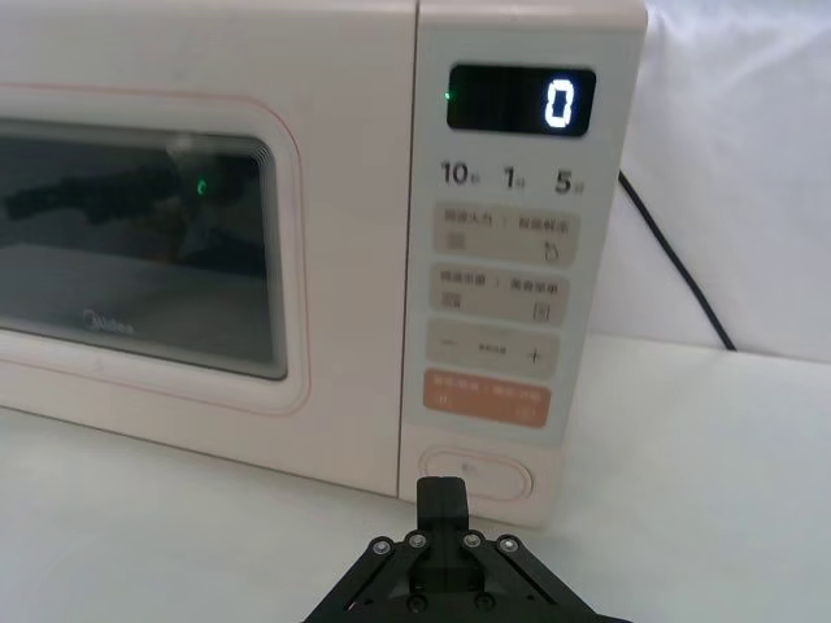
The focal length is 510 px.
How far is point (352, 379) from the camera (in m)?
0.26
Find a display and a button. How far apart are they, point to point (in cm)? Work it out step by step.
Display: pixel (491, 97), depth ≈ 18.7 cm
Button: pixel (500, 479), depth ≈ 25.5 cm
Difference across the image ≈ 16.3 cm
Depth difference = 25.5 − 18.7 = 6.8 cm
Distance = √(difference across the image² + depth difference²) = √(16.3² + 6.8²) = 17.7 cm
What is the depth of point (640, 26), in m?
0.17
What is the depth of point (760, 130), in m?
0.40
